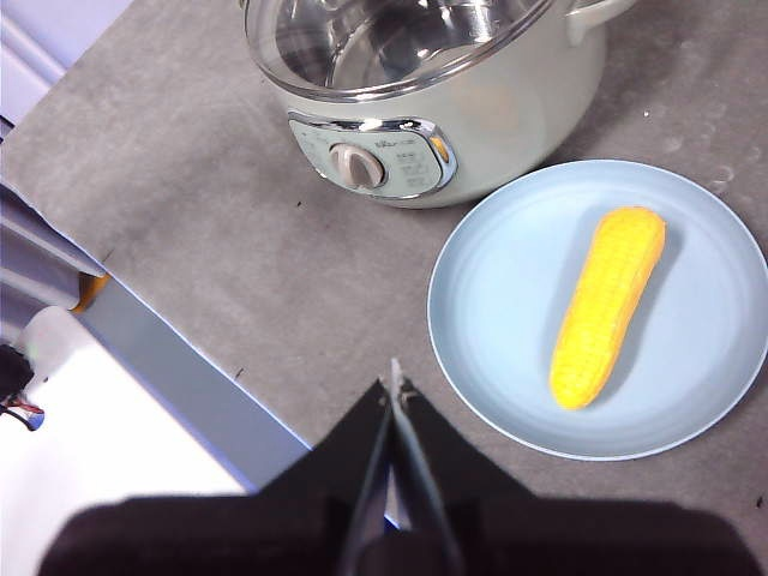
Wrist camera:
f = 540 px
Compute the depth of the corn in camera coordinates.
A) 17.6 cm B) 59.4 cm C) 32.4 cm
=> C
What's the physical length of the corn?
A) 3.3 cm B) 6.5 cm C) 13.0 cm
=> C
If I'm looking through this camera, how far away is the light-blue plate?
A) 38.2 cm B) 10.4 cm C) 19.9 cm D) 73.4 cm
=> A
Measure the light-blue plate located at (508, 269) to the corn located at (628, 243), straight line.
A) 40.7 cm B) 8.4 cm C) 3.8 cm D) 18.5 cm
=> B
